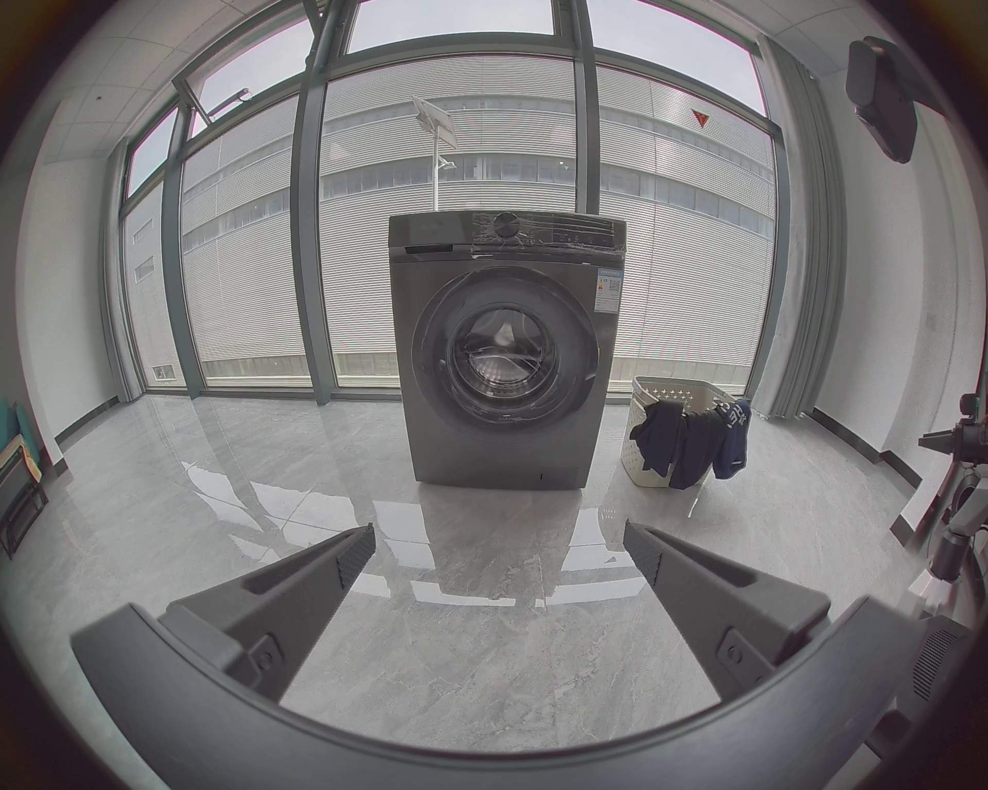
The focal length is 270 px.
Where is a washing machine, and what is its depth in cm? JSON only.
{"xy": [506, 303], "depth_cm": 62.6}
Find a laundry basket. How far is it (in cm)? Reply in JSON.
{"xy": [698, 396], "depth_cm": 94.1}
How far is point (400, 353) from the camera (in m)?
0.70
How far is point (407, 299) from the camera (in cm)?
64.3
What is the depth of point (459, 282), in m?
0.62
